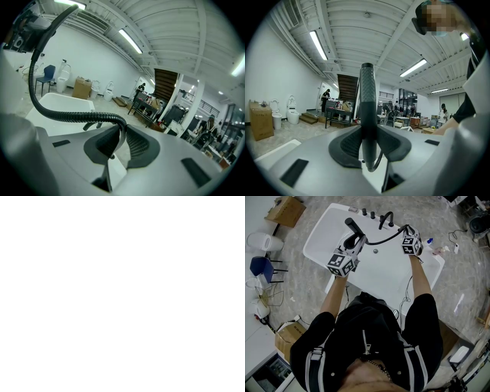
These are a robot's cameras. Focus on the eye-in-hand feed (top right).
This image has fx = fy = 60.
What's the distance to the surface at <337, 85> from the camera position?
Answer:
Estimated at 450.0 centimeters.
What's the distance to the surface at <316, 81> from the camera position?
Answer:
Estimated at 272.4 centimeters.
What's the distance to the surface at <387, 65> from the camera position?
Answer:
Estimated at 207.2 centimeters.
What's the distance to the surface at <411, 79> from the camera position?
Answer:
Estimated at 238.6 centimeters.
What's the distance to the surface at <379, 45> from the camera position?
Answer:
Estimated at 127.9 centimeters.
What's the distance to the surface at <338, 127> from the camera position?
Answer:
Estimated at 223.8 centimeters.
